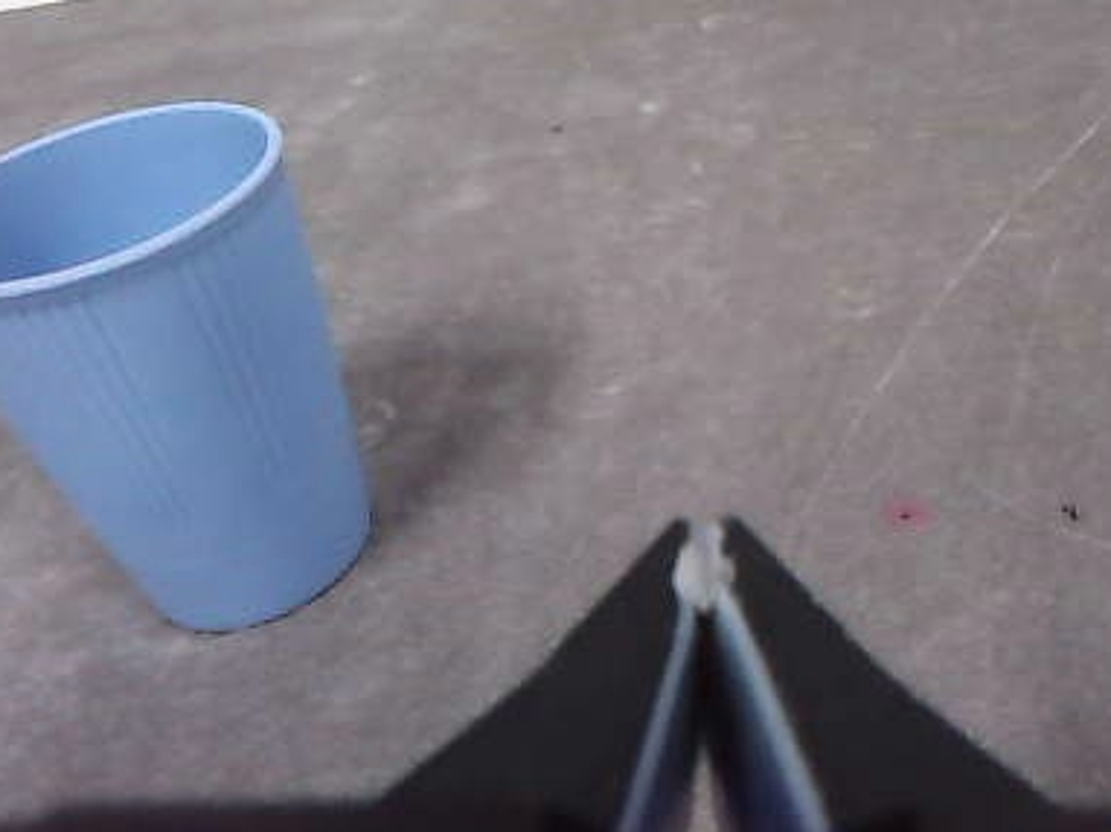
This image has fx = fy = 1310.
the cup @ (146, 365) camera range ... 25 cm
width of the cup @ (146, 365) ... 7 cm
the cup @ (146, 365) longest visible dimension ... 12 cm
